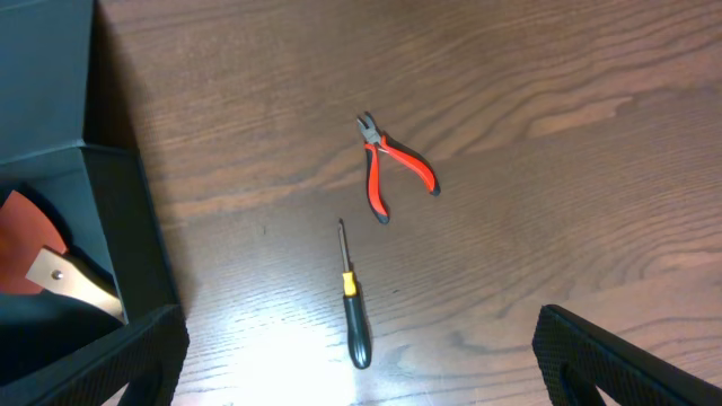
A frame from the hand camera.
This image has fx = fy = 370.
Q: The red pliers, left of the hand or right of it?
A: Right
Q: How far should the end effector advance along its axis to be level with the red pliers? (in centimetres)
A: 28.5 cm
Q: For a straight-on approach to the screwdriver, what lateral and vertical repositioning does the gripper need first? (in centimetres)
A: 0.0 cm to the right, then 20.7 cm down
Q: What distance is the screwdriver from the camera at? (in centimetres)
A: 36.9 cm
